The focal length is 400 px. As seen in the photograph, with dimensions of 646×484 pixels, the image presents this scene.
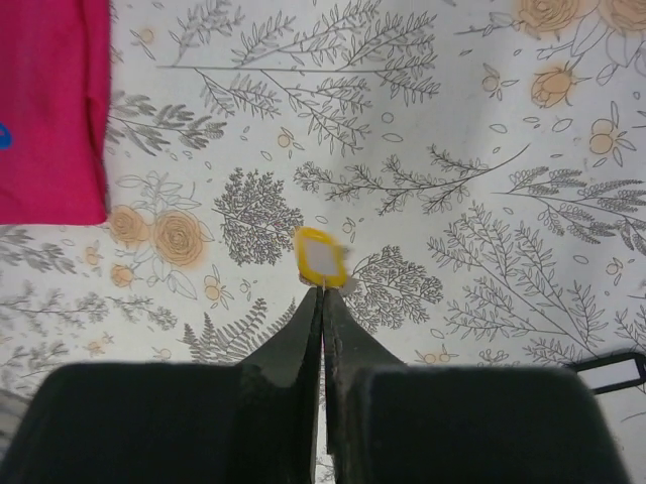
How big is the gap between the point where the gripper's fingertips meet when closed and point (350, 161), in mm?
106

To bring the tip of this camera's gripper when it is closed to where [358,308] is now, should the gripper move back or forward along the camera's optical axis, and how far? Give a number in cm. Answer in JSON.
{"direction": "forward", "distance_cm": 10.0}

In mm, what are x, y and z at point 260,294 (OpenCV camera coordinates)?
(-44, 32, 263)

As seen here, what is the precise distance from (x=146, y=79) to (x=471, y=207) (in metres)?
0.213

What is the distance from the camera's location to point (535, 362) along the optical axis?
232mm

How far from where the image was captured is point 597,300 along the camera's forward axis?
217mm

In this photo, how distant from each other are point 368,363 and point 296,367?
0.014 m

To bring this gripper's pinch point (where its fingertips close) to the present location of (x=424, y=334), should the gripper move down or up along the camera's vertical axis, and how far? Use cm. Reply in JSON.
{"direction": "down", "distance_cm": 3.6}

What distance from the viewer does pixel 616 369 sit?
0.719ft

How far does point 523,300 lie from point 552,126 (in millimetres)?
96

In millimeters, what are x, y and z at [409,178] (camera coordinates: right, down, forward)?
(47, -38, 224)

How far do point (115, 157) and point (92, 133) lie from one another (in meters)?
0.020

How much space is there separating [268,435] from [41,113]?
29.3 cm

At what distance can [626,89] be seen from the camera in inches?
7.55

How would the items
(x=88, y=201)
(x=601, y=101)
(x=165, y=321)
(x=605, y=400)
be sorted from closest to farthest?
(x=601, y=101), (x=605, y=400), (x=88, y=201), (x=165, y=321)

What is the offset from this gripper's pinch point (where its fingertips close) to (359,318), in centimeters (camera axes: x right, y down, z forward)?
(2.2, 2.7, 10.1)

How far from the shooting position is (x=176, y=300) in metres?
0.279

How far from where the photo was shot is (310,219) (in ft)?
0.797

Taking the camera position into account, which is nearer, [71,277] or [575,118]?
[575,118]

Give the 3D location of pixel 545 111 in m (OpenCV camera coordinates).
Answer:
(0.113, -0.070, 0.202)

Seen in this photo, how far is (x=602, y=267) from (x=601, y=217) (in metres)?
0.028

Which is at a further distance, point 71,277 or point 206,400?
point 71,277

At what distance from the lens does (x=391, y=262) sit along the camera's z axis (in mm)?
238

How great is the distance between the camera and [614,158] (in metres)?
0.200

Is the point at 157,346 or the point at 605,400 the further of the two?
the point at 157,346

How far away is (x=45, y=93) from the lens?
246 mm

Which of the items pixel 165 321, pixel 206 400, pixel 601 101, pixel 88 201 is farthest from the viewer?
pixel 165 321
